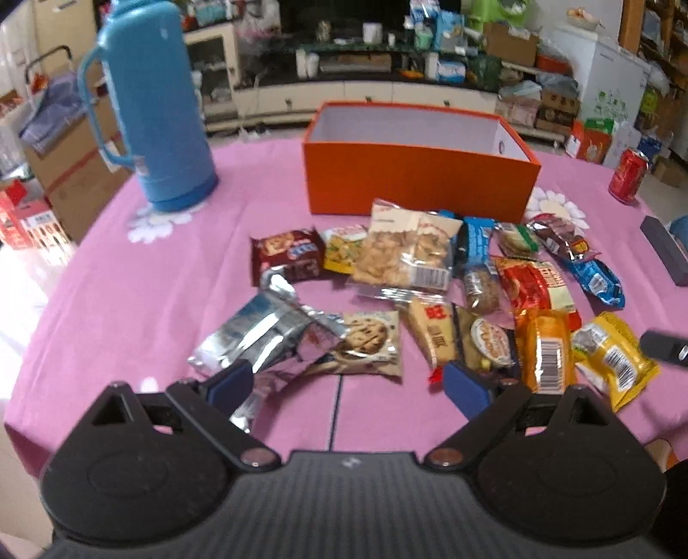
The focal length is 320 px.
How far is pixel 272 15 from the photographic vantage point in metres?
1.289

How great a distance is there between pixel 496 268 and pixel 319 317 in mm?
201

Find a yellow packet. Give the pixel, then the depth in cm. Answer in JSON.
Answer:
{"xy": [615, 357], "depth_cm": 21.5}

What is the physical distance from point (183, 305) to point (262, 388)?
0.158 m

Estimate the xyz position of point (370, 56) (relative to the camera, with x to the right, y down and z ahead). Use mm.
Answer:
(83, -1182, 1347)

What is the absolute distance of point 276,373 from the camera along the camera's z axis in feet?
0.749

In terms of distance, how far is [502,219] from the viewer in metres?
0.388

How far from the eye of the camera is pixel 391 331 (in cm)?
26.8

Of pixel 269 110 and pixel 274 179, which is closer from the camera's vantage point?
pixel 274 179

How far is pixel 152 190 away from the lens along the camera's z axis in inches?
15.31

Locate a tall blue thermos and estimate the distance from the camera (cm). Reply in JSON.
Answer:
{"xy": [157, 103], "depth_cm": 31.2}

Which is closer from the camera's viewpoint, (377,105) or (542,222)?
(542,222)

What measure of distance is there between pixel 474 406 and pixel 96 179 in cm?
148.4

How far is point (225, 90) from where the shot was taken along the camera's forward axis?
1.455m

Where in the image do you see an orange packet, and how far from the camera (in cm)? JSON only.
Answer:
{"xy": [544, 351], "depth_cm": 22.7}

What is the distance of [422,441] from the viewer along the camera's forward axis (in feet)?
0.737

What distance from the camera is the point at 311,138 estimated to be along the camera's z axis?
1.190 ft

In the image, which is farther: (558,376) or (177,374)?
(177,374)

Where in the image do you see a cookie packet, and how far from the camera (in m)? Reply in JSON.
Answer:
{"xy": [370, 342], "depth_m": 0.262}

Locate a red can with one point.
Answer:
(628, 174)

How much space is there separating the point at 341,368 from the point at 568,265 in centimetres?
31.3

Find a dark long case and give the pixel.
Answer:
[664,252]

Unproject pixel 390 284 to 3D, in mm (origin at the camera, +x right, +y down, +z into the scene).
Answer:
(32, -1, 286)
